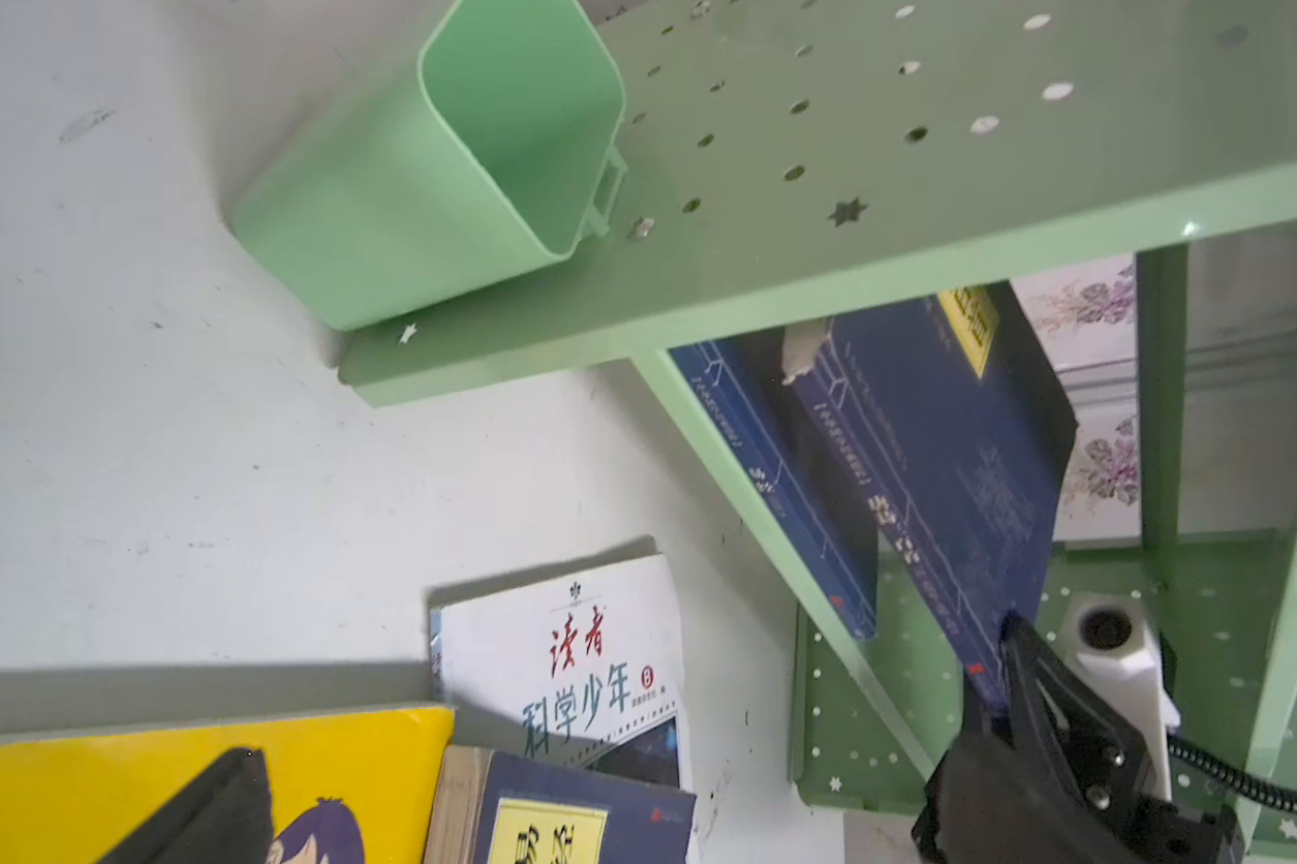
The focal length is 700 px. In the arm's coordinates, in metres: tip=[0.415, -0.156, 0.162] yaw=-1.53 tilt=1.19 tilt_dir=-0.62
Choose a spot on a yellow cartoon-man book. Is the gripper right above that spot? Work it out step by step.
Yellow cartoon-man book: pixel (10, 812)
Spot straight below the gripper: (112, 740)
Error right in the picture ≈ -0.016 m
Error up in the picture ≈ -0.011 m
Picture right, in the arm's axes = (cos(yaw), sin(yaw)) = (cos(-1.53), sin(-1.53)) = (0.041, -0.999)
Picture up, in the arm's axes = (-sin(yaw), cos(yaw)) = (0.999, 0.041)
Move = error right * picture right + error up * picture up = -0.016 * (0.041, -0.999) + (-0.011) * (0.999, 0.041) = (-0.012, 0.016) m
Target = tip + move = (0.415, -0.156) + (-0.012, 0.016) = (0.403, -0.140) m
Length of the move = sqrt((-0.012)^2 + 0.016^2) = 0.02000 m
Lined up (within 0.02 m)? 0.02000 >= 0.02, so no
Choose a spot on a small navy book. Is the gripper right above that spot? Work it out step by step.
Small navy book: pixel (762, 421)
Spot straight below the gripper: (112, 740)
Error right in the picture ≈ 0.118 m
Error up in the picture ≈ 0.083 m
Picture right, in the arm's axes = (cos(yaw), sin(yaw)) = (cos(-1.53), sin(-1.53)) = (0.041, -0.999)
Picture up, in the arm's axes = (-sin(yaw), cos(yaw)) = (0.999, 0.041)
Move = error right * picture right + error up * picture up = 0.118 * (0.041, -0.999) + 0.083 * (0.999, 0.041) = (0.088, -0.114) m
Target = tip + move = (0.415, -0.156) + (0.088, -0.114) = (0.503, -0.270) m
Length of the move = sqrt(0.088^2 + (-0.114)^2) = 0.144 m
Lined up (within 0.02 m)? 0.144 >= 0.02, so no
